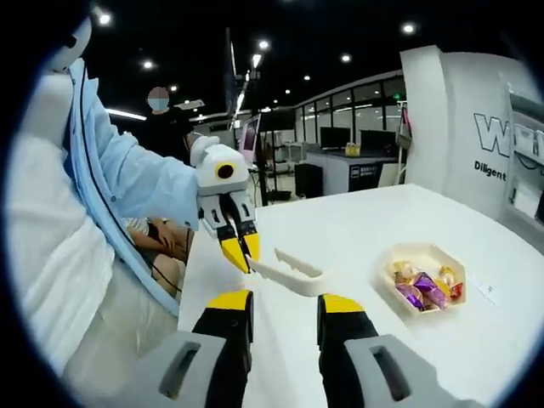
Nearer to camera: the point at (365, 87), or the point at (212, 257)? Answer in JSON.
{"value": "point at (212, 257)"}

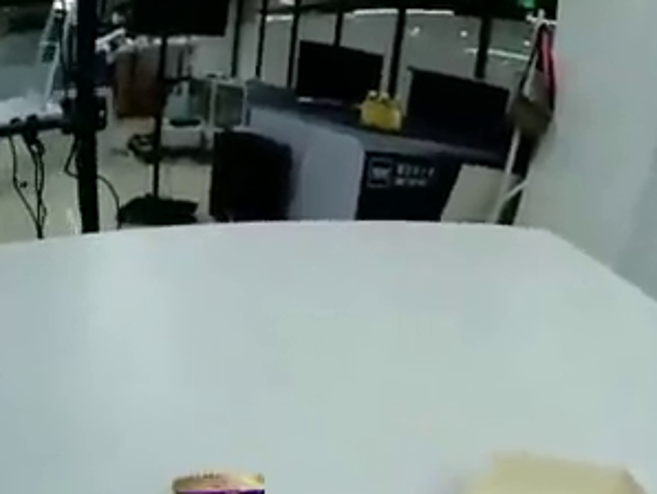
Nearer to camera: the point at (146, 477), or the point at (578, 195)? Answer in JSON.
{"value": "point at (146, 477)"}

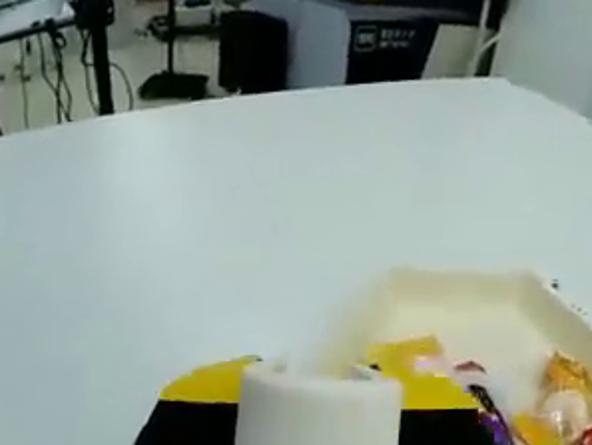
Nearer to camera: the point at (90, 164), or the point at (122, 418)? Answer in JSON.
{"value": "point at (122, 418)"}

